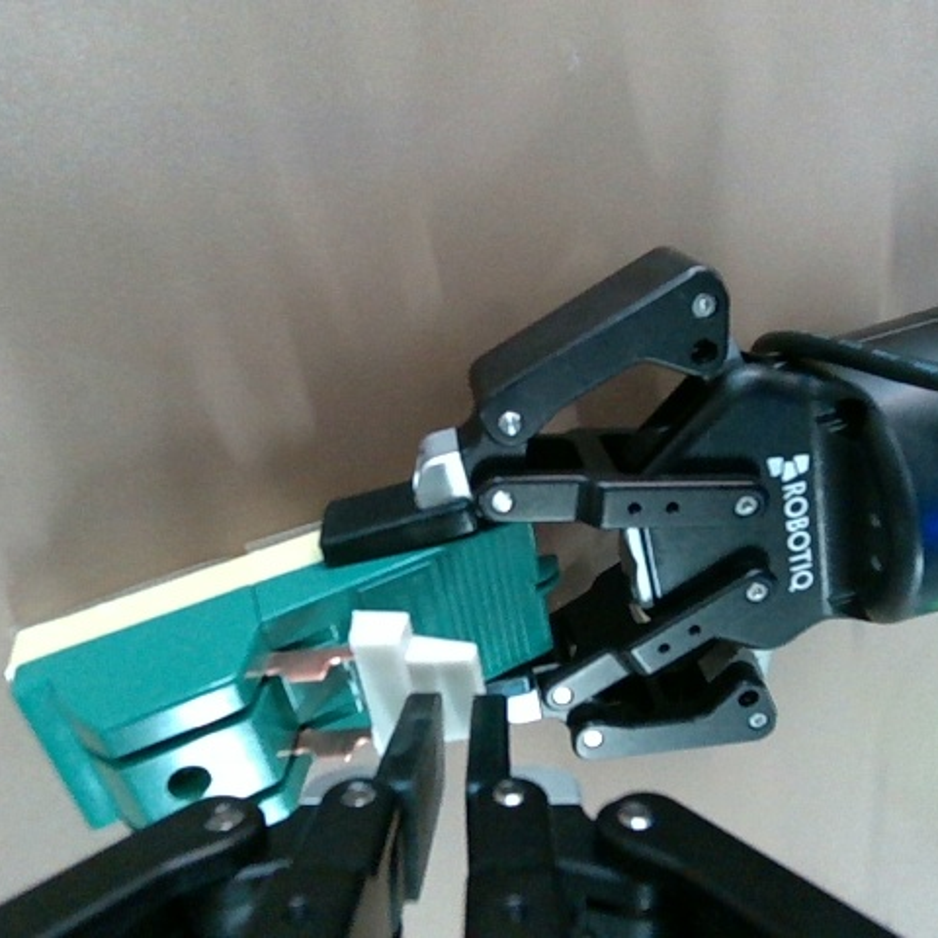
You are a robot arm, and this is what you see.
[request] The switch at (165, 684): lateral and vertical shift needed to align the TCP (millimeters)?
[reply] left 56 millimetres / up 19 millimetres
